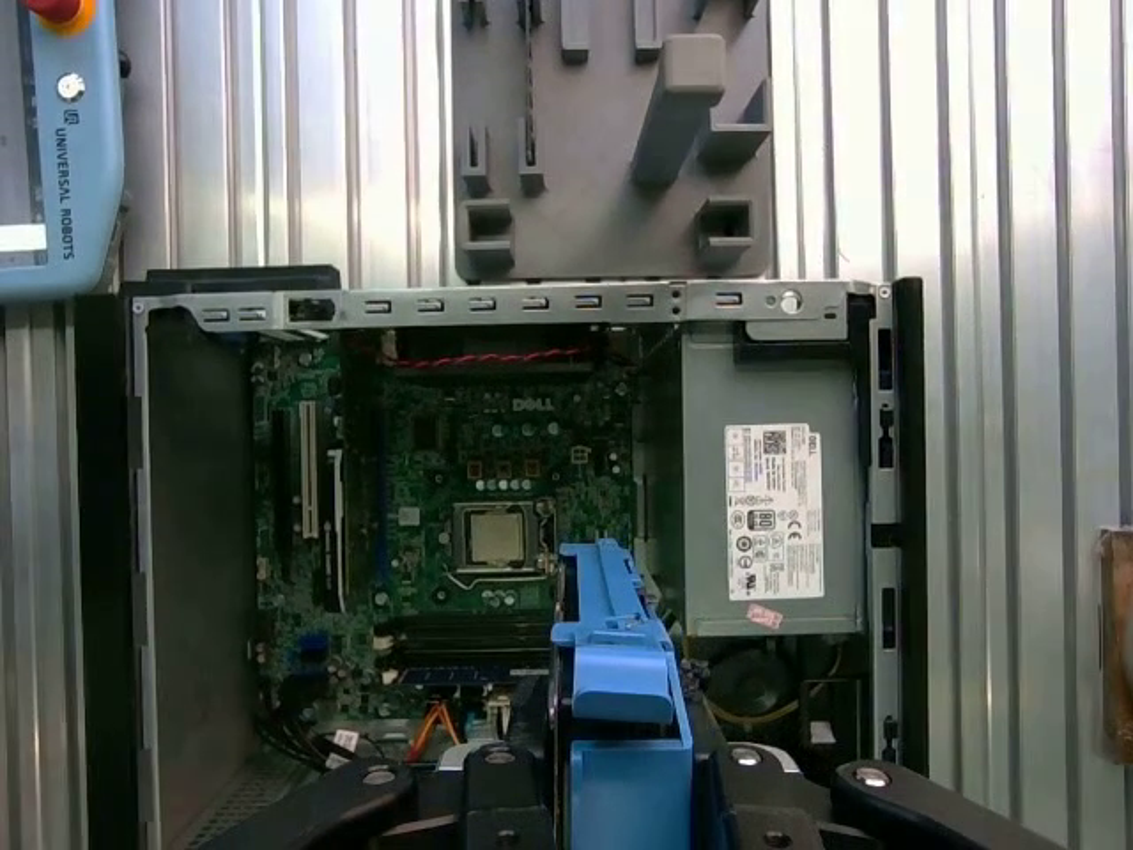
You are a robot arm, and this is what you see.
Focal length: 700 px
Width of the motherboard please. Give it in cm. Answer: ~24.1 cm
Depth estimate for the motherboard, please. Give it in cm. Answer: ~44.8 cm
